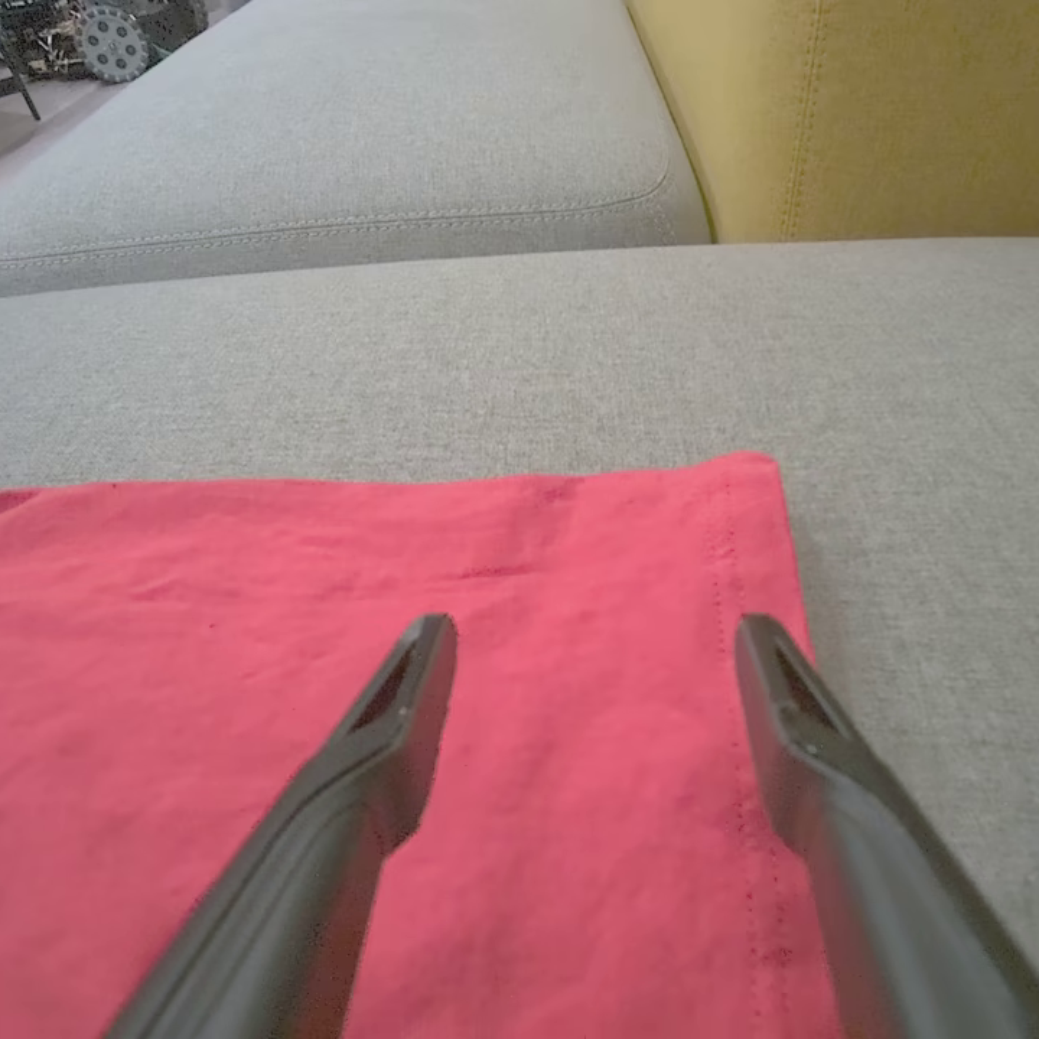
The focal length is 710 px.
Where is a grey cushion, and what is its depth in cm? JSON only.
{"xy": [362, 132], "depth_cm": 49.7}
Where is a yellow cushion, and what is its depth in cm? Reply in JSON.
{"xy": [882, 117], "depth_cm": 38.3}
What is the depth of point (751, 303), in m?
0.272
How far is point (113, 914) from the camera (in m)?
0.124
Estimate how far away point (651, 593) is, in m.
0.164
